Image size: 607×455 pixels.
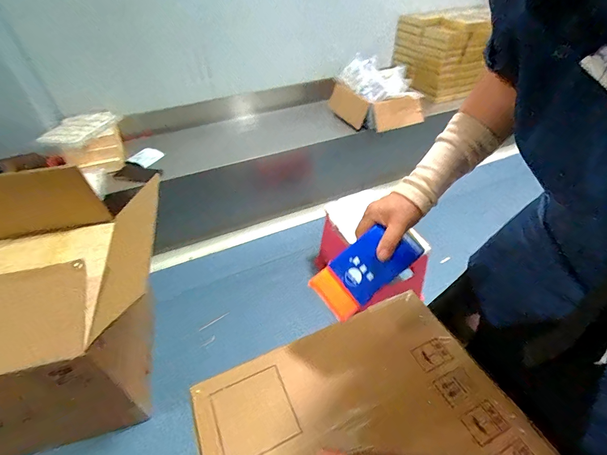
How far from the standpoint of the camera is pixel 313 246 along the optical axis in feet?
4.386

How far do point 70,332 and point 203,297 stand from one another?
0.465 m

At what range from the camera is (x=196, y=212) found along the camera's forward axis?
4.050ft

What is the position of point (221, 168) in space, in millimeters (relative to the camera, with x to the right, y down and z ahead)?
(-310, -223, 1203)

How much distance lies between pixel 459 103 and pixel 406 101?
1.394 ft

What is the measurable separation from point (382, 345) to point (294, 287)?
77.7 cm

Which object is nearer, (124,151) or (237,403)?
(237,403)

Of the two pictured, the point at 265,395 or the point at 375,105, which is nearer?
the point at 265,395

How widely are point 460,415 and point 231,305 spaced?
2.914 ft

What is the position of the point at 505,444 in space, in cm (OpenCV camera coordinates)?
(25.7, 27.7, 40.7)

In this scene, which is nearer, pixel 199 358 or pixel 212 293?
pixel 199 358

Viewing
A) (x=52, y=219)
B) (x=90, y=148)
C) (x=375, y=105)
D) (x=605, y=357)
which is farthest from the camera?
(x=375, y=105)

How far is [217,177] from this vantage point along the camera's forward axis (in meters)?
1.218

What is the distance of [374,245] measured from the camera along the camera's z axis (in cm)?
43.5

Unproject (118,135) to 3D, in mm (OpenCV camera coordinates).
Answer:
(-690, -343, 1195)

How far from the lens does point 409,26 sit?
55.89 inches

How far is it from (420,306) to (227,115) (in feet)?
4.846

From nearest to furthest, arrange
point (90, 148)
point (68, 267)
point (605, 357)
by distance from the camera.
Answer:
point (605, 357), point (68, 267), point (90, 148)

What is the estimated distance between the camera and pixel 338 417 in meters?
0.436

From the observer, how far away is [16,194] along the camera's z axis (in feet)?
2.762

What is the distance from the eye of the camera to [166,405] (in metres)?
0.953

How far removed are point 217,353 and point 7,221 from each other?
0.727 m

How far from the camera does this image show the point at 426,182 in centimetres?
42.6
